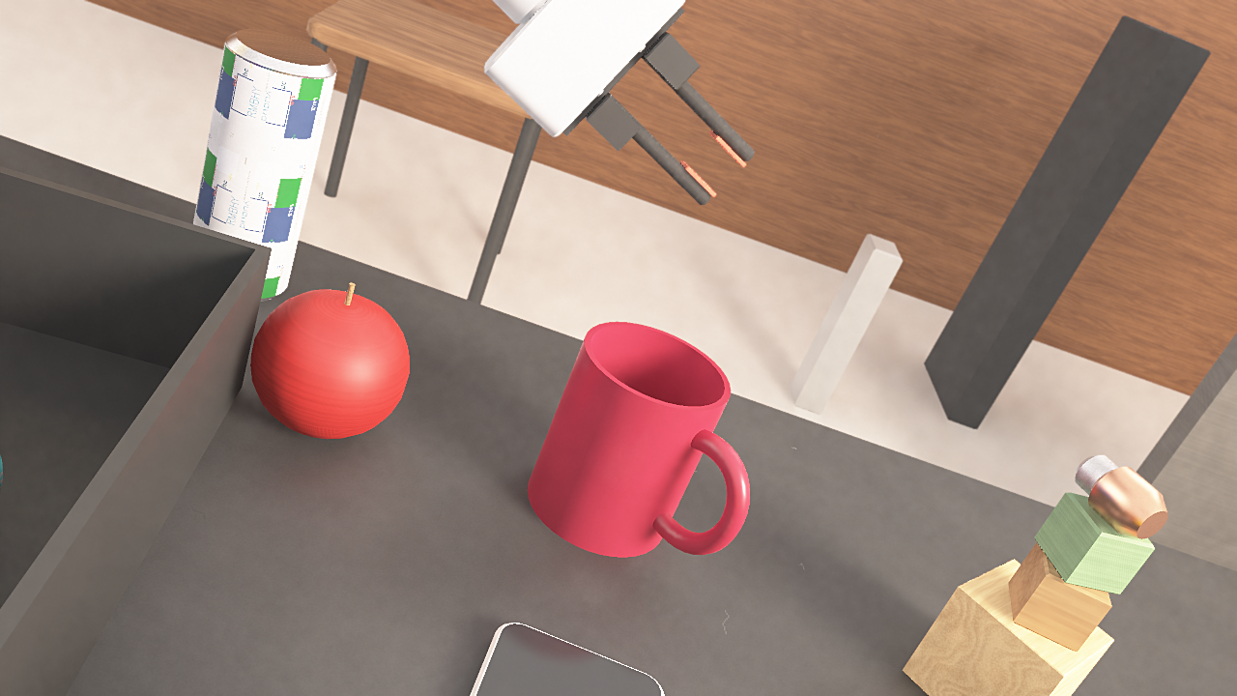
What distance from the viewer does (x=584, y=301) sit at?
225.4cm

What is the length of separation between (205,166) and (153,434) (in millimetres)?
229

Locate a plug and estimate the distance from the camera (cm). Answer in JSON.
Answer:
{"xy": [1122, 497], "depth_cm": 40.9}

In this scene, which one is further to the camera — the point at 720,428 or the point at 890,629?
the point at 720,428

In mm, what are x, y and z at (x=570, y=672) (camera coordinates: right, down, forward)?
(-18, 124, 391)

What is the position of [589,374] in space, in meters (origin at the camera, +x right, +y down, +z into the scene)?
(-0.012, 0.012, 0.446)

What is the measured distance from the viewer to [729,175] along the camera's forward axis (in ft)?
9.612

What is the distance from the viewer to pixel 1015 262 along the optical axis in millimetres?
2324

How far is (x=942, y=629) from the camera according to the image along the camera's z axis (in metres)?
0.459

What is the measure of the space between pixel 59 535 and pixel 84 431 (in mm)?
158

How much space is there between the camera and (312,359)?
1.426ft

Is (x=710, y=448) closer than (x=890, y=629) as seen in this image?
Yes

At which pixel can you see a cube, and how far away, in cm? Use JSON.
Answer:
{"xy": [1090, 547], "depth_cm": 41.6}

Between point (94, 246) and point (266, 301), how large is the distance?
0.121 metres

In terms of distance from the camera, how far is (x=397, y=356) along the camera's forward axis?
1.503ft

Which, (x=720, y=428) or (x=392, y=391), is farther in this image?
(x=720, y=428)

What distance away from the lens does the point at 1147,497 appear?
406 millimetres

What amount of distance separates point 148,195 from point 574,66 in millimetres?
266

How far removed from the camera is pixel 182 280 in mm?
452
